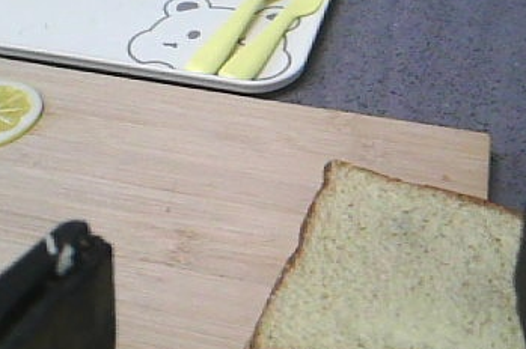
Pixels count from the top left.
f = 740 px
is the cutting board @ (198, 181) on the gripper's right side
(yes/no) no
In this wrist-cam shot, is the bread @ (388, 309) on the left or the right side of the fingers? right
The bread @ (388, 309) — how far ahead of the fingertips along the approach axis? around 16.1cm
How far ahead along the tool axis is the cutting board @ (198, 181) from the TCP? around 25.1cm
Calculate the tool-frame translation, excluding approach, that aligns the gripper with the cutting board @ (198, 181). 5.7cm to the left, then 12.6cm down
